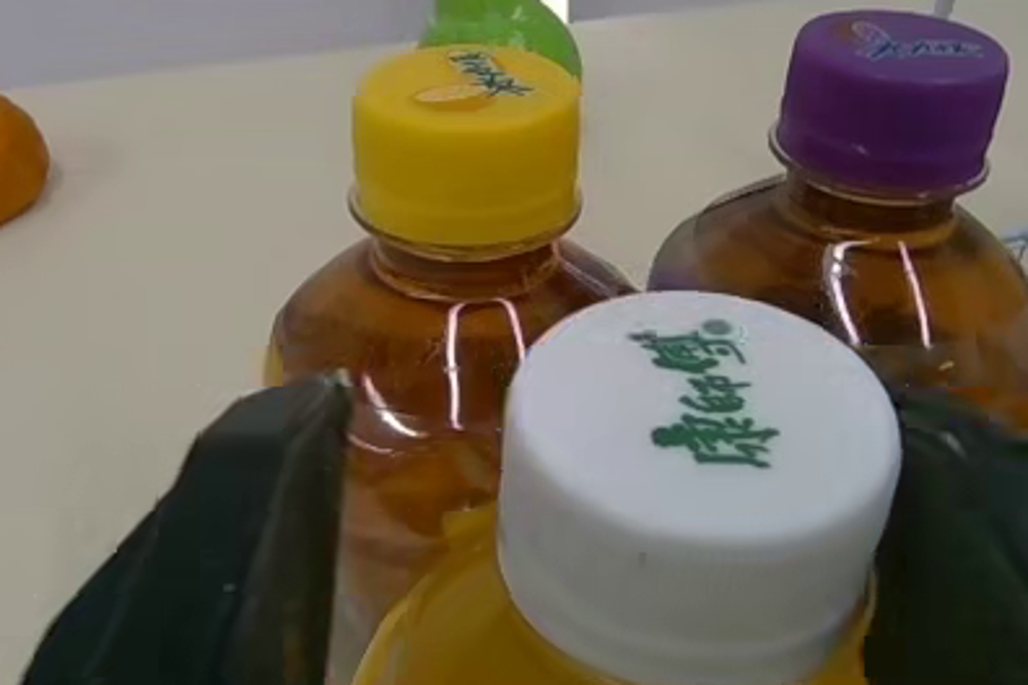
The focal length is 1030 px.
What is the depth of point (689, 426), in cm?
7.9
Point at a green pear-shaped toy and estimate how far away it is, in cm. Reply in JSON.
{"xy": [481, 3], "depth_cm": 43.2}
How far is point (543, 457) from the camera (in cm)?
7.7
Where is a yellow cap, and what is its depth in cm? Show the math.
Position in the image: (465, 128)
Opposite edges: (354, 146), (577, 146)
Size in the image = 577 − 354 = 223 px
True size ≈ 2.8 cm
Distance from the camera = focal length × true size / size in the image = 1030 × 2.8 / 223 = 12.9 cm
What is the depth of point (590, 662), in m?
0.077
